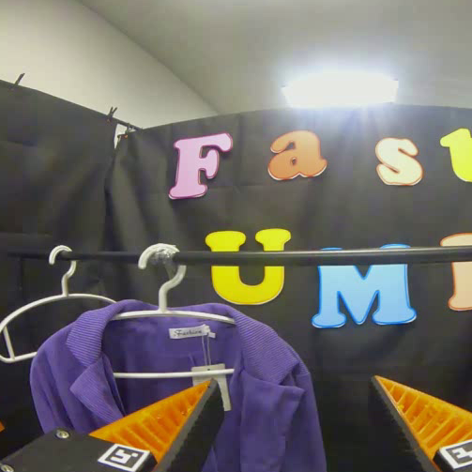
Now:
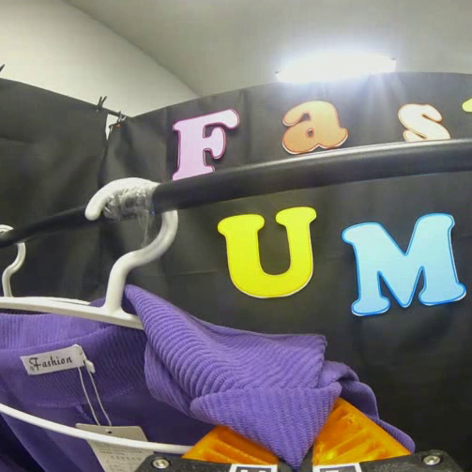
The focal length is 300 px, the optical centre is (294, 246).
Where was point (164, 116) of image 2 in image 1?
[167, 133]
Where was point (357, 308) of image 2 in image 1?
[316, 320]
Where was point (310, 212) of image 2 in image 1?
[285, 234]
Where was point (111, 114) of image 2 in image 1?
[120, 124]
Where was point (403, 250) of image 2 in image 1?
[363, 274]
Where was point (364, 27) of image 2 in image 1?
[370, 48]
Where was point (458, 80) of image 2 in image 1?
[442, 113]
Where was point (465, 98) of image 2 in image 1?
[445, 132]
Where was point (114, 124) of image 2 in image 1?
[122, 134]
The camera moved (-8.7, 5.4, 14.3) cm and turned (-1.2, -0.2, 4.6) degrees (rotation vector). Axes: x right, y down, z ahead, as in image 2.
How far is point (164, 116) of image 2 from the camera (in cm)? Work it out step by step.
Match in image 1: (167, 133)
Lens distortion: too large to triangulate
Depth by eye ≈ 118.1 cm
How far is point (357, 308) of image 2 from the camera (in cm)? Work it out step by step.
Match in image 1: (316, 320)
Lens distortion: too large to triangulate
Depth by eye ≈ 88.3 cm
